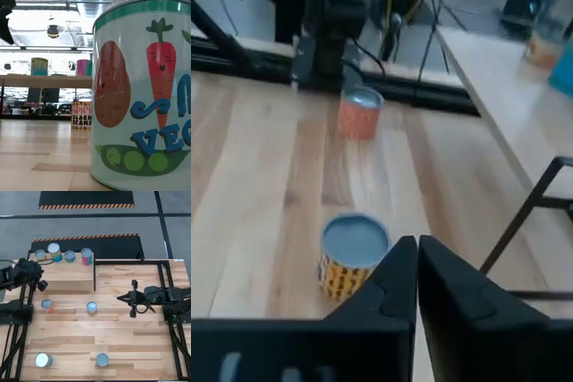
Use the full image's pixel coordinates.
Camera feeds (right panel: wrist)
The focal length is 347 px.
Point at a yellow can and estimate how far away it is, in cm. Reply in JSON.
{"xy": [354, 252], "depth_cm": 30.8}
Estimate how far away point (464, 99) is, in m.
0.675
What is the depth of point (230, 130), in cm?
47.7
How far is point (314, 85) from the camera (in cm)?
59.8
